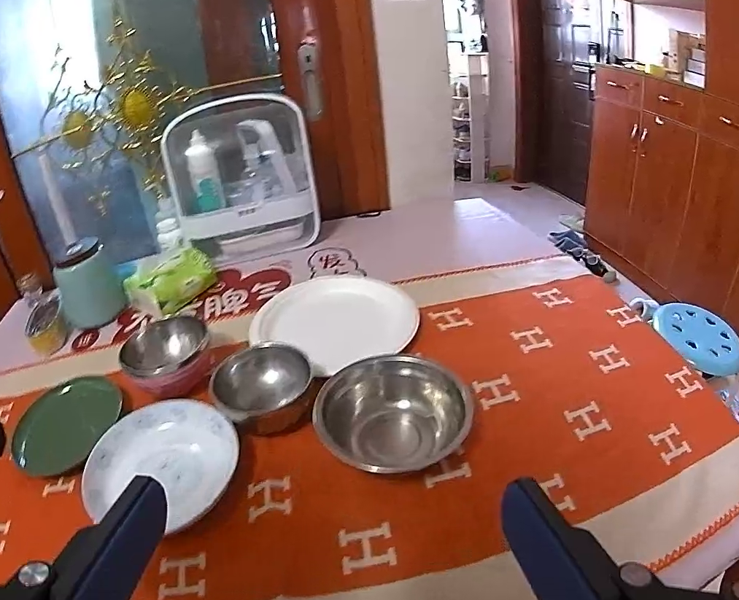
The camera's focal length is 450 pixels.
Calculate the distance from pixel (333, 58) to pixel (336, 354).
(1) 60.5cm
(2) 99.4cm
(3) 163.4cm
(1) 60.5cm
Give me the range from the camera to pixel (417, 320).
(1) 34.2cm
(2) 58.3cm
(2) 58.3cm
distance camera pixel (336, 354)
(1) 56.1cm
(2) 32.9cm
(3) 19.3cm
(1) 56.1cm
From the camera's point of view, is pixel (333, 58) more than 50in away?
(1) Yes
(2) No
(2) No
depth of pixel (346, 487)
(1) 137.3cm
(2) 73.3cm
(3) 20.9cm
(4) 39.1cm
(4) 39.1cm
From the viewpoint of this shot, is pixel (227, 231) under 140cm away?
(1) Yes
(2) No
(1) Yes
